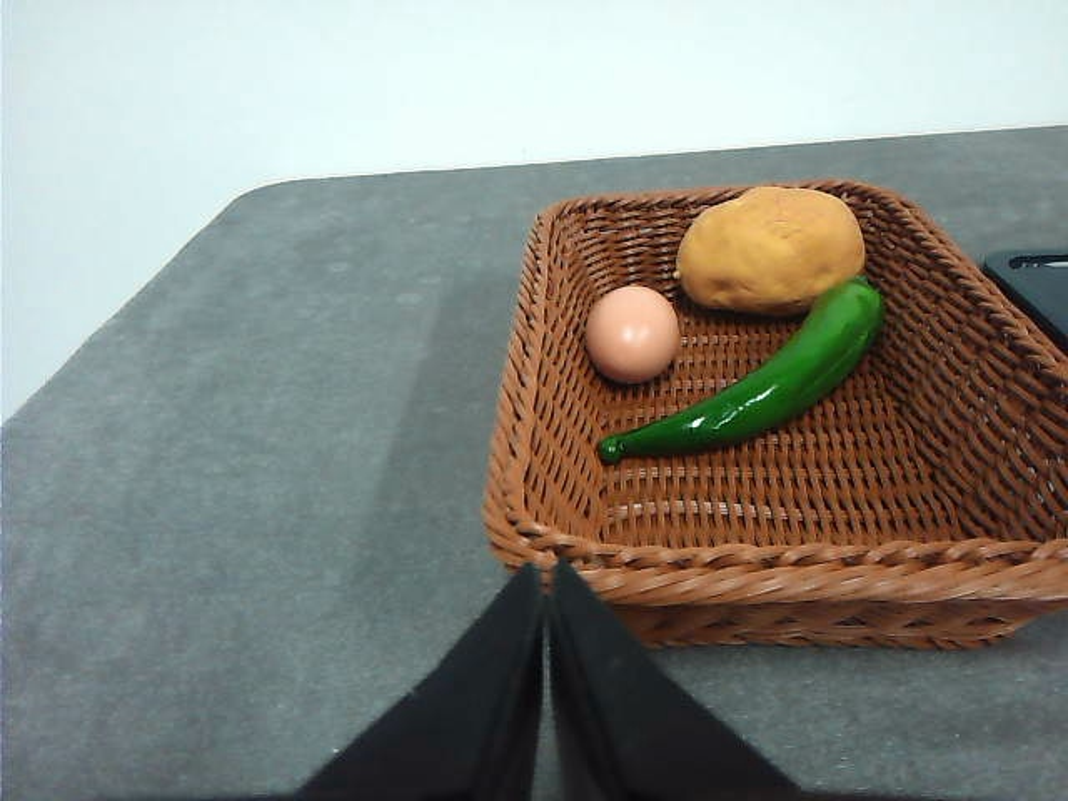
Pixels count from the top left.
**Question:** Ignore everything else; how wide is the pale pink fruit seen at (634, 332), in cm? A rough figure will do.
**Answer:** 4 centimetres

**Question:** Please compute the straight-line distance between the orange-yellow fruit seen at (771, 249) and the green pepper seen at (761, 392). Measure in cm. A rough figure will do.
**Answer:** 9 centimetres

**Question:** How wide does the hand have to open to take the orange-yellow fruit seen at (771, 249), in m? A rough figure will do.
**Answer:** 0.06 metres

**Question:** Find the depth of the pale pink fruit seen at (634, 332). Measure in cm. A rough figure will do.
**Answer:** 34 centimetres

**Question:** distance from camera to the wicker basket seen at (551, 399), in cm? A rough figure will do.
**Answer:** 29 centimetres

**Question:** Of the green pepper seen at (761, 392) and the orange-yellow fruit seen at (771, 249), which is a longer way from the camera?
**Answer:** The orange-yellow fruit

